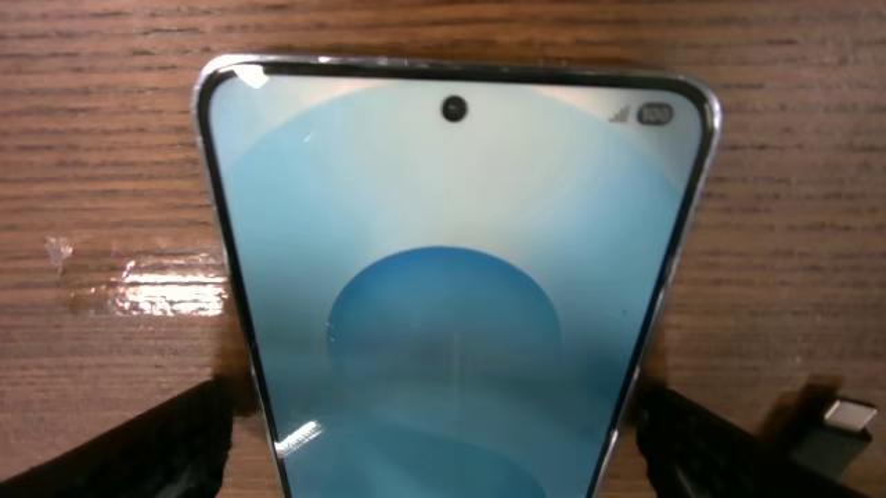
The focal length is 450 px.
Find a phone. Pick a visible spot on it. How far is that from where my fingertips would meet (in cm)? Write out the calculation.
Where the fingertips would meet: pixel (439, 409), depth ~ 9.5 cm
Phone: pixel (457, 198), depth ~ 6.9 cm
Ahead = object depth - fingertip depth = 6.9 - 9.5 = -2.6 cm
Right of the fingertips ~ 0.3 cm
Down from the fingertips ~ -4.2 cm
Straight-line distance = sqrt(ahead**2 + right**2 + down**2) = sqrt((-2.6)**2 + 0.3**2 + (-4.2)**2) = 4.9 cm
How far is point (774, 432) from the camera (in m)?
0.098
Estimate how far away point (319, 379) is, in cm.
8.7
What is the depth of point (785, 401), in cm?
9.4
